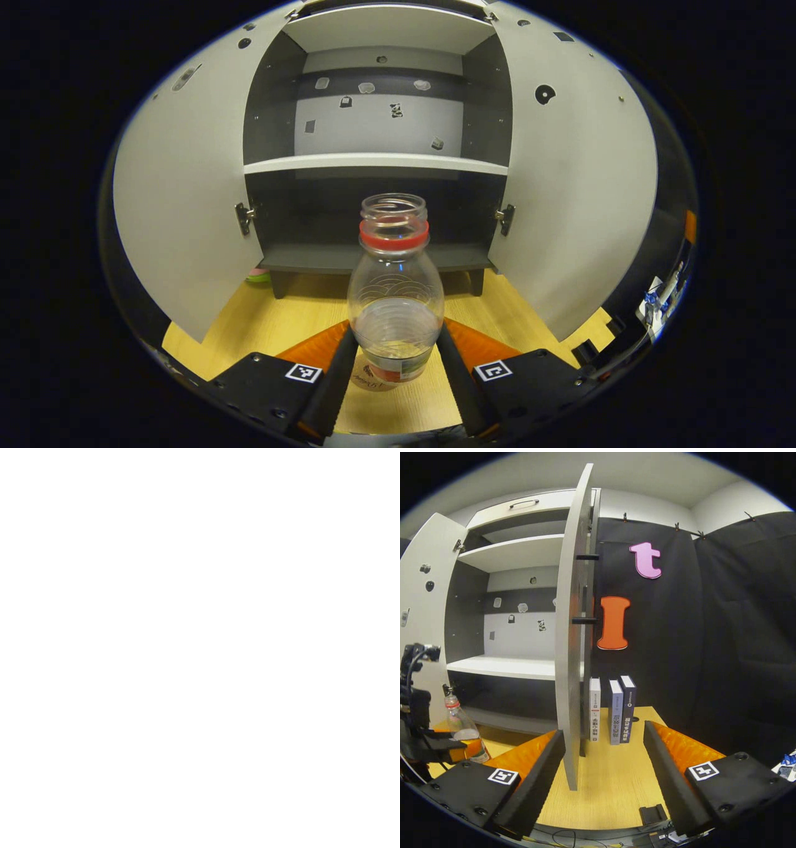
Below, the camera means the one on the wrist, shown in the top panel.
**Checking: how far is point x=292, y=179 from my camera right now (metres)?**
It's about 0.460 metres away.

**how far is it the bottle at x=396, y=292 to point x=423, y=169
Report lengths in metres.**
0.486 metres

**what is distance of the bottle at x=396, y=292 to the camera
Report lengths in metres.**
Estimated at 0.087 metres.

